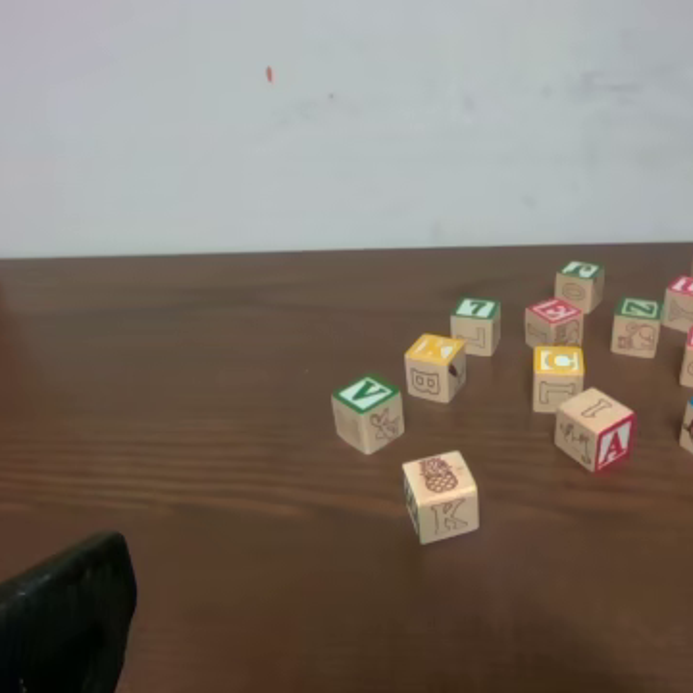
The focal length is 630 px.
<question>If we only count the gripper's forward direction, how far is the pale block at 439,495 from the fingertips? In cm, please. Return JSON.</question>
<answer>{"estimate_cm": 16.1}</answer>
